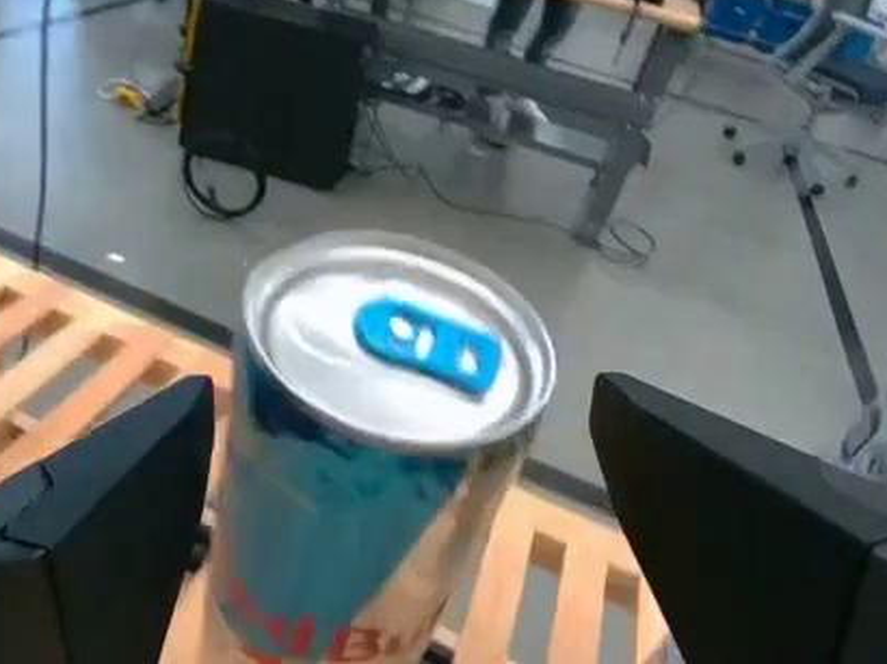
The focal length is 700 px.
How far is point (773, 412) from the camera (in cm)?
205.2
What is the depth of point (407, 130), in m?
3.101
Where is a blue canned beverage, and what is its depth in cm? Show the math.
Position in the image: (396, 368)
Edge pixels: (229, 440), (515, 474)
Apparent size = √((515 - 229)² + (474 - 440)²) = 288 px
True size ≈ 4.8 cm
Distance = focal length · true size / apparent size = 700 · 4.8 / 288 = 11.7 cm
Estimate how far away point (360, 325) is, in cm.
11.7
